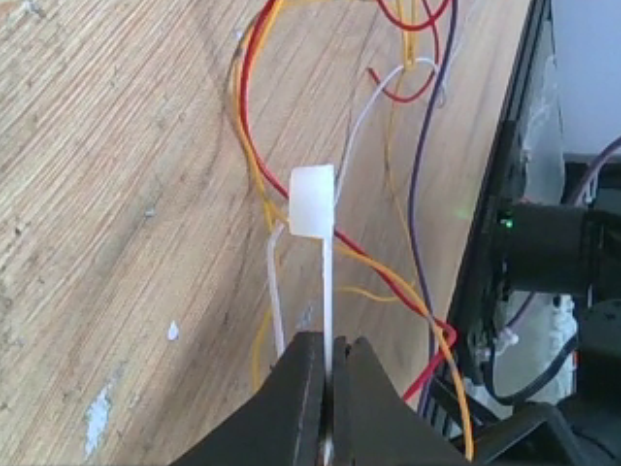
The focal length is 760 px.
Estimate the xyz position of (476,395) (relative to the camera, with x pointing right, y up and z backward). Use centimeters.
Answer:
(11.3, -11.1, -51.2)

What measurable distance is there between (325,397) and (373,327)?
0.815 feet

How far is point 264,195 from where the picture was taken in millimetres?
255

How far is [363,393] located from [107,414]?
0.343ft

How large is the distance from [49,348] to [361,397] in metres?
0.094

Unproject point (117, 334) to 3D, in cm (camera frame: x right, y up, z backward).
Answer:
(-4.8, -2.6, -19.1)

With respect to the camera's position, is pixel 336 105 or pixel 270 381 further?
pixel 336 105

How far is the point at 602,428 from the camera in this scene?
32.2cm

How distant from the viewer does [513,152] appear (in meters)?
0.575

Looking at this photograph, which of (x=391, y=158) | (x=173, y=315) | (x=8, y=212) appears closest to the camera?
(x=8, y=212)

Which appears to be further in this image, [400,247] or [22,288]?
[400,247]

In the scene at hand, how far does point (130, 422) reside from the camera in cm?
19.7

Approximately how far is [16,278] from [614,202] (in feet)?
1.432

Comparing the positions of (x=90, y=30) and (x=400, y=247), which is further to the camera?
(x=400, y=247)

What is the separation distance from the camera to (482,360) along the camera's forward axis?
19.86 inches

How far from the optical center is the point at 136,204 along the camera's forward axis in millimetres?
196

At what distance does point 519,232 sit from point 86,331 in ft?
1.292

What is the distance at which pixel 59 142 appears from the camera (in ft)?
0.560

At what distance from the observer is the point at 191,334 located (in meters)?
0.220

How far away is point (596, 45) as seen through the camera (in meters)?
0.766

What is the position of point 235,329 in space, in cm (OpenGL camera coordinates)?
(-2.4, -3.1, -24.3)

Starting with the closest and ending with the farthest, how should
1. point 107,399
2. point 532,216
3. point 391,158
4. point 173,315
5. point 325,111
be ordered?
point 107,399 < point 173,315 < point 325,111 < point 391,158 < point 532,216

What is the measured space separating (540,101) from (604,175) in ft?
0.743
